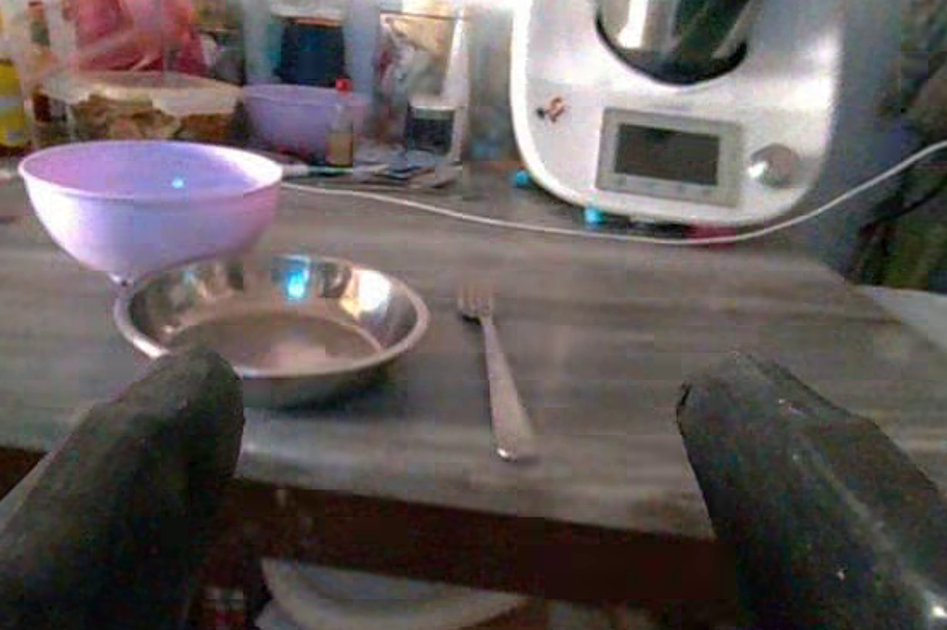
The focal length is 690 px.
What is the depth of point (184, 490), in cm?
7.8
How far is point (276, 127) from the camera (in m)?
0.702
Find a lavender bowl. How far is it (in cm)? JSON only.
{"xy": [136, 208], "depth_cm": 34.6}
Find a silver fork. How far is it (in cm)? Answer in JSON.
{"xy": [516, 442], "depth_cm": 28.0}
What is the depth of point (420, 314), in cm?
32.0
